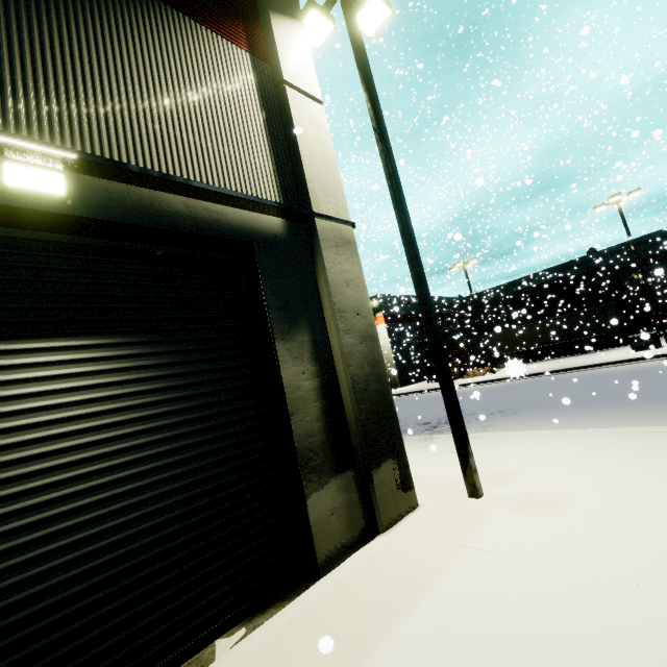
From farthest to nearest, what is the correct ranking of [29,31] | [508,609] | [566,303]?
[566,303], [29,31], [508,609]

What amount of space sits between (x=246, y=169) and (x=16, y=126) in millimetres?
2519

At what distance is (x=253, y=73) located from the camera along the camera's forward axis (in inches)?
219

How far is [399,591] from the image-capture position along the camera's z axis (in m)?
3.40

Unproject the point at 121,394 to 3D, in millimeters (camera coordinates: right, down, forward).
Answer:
(-2213, 636, 3480)

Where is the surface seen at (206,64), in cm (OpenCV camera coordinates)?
(-187, -399, 494)

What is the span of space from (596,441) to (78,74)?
9832 millimetres

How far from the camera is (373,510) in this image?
4.76m

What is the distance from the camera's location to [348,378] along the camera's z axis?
5008 mm

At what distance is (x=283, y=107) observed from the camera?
5699mm

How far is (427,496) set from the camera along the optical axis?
564 cm

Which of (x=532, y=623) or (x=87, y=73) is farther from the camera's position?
(x=87, y=73)

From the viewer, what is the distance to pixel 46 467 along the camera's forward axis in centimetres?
296

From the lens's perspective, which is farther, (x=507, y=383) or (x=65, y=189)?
(x=507, y=383)

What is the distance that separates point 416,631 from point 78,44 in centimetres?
687

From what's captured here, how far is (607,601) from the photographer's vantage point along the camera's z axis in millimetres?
2727

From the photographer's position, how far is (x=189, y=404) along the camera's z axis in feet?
12.8

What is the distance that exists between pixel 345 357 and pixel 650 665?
3.88m

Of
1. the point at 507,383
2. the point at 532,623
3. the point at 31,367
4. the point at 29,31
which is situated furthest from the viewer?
the point at 507,383

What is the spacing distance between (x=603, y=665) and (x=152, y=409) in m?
4.27

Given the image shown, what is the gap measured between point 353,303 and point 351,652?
4162mm

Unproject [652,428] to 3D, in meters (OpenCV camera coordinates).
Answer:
(6.19, 1.85, 6.46)

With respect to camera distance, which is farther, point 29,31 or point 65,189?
point 29,31
